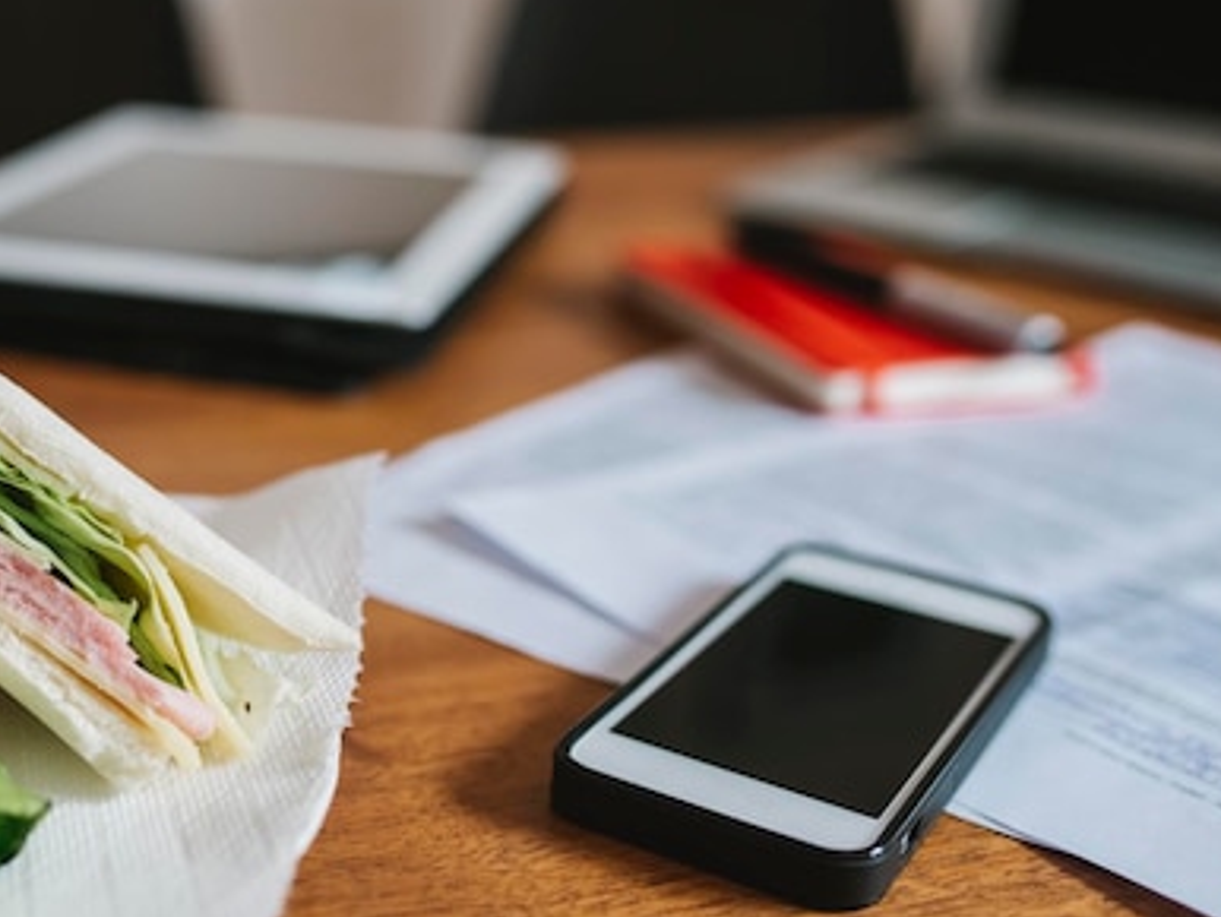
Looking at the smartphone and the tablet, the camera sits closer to the smartphone.
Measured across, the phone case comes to 2.3 inches.
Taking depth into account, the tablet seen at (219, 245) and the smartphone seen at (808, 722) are 12.0 inches apart.
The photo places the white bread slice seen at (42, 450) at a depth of 19.8 inches.
